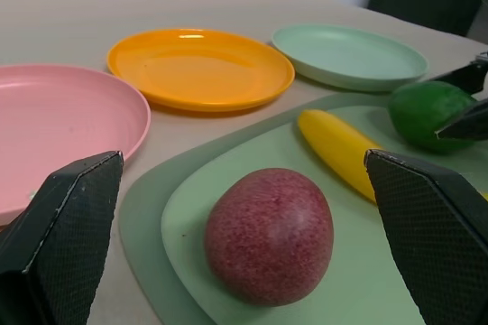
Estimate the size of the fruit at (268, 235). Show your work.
Real size ≈ 6.2 cm
Edges: (268, 169), (268, 305)
Apparent size = 305 − 169 = 136 px
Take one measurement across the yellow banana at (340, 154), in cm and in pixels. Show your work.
Real size ≈ 3.2 cm
Edges: (330, 167), (358, 132)
Apparent size = √((358 − 330)² + (167 − 132)²) = 45 px
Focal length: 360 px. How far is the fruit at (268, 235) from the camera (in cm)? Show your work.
Distance from the camera = focal length × real size ÷ apparent size = 360 × 6.2 ÷ 136 = 16.4 cm
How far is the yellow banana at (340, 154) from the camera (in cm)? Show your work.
Distance from the camera = focal length × real size ÷ apparent size = 360 × 3.2 ÷ 45 = 25.6 cm
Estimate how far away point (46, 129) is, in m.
0.28
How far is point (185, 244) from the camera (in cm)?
19.4
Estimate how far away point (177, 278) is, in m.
0.18
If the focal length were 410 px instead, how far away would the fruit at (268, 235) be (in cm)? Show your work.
Distance from the camera = focal length × real size ÷ apparent size = 410 × 6.2 ÷ 136 = 18.7 cm
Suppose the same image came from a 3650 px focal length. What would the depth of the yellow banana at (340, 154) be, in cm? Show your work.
Distance from the camera = focal length × real size ÷ apparent size = 3650 × 3.2 ÷ 45 = 259.6 cm
